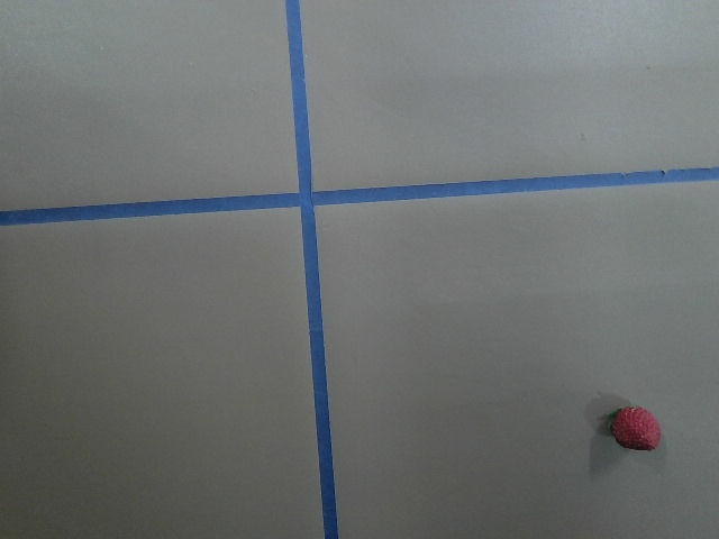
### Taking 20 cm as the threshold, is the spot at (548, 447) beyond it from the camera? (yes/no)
Yes

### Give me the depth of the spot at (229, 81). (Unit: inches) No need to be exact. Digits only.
14

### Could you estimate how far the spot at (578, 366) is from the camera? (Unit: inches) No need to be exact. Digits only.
15

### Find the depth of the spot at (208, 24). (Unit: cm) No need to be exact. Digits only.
36

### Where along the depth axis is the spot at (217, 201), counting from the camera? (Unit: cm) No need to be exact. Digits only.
37

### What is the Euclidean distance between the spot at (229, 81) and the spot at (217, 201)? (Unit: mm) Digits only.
84

